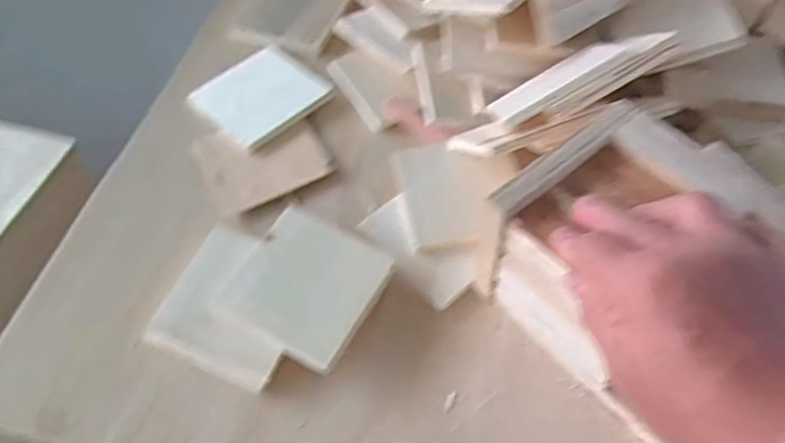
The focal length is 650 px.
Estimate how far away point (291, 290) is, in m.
0.44
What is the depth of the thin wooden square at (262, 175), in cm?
53.7
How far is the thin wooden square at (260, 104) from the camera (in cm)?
57.8
